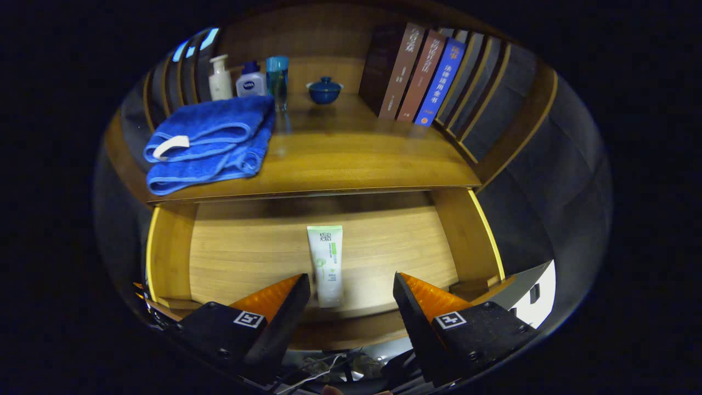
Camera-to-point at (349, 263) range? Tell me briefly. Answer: Roughly 26.3 cm from the viewpoint.
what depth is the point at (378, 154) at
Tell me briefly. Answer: About 24.2 cm.
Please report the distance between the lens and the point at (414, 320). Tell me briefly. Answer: Around 7.8 cm.
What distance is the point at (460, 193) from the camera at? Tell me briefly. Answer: Estimated at 27.2 cm.
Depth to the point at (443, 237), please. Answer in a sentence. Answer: The camera is 30.7 cm from the point at (443, 237).
